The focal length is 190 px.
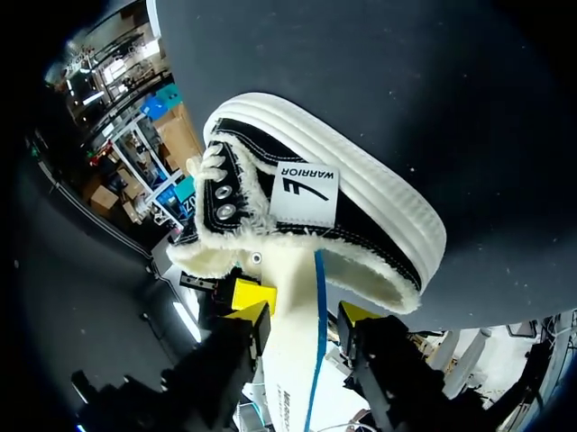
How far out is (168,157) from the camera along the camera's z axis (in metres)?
2.18

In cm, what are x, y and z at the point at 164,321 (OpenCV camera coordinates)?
(-259.6, 176.4, 260.3)

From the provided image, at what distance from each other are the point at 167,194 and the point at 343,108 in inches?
136.94

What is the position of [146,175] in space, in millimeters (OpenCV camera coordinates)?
(-2491, -881, 2216)

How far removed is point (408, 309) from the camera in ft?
0.33

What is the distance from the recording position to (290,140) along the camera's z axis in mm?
110

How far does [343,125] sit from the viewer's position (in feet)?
0.35

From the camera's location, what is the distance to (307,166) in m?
0.10

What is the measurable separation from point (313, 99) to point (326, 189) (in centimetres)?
6.8

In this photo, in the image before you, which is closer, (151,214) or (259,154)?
(259,154)

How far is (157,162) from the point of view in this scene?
2.06m

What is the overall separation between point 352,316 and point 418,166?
0.09 meters

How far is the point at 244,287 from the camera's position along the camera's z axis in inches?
5.33

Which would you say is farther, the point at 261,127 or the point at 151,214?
the point at 151,214

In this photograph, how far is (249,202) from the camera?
0.330ft

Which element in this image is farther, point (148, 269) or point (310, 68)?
point (148, 269)

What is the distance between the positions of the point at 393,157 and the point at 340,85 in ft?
0.17
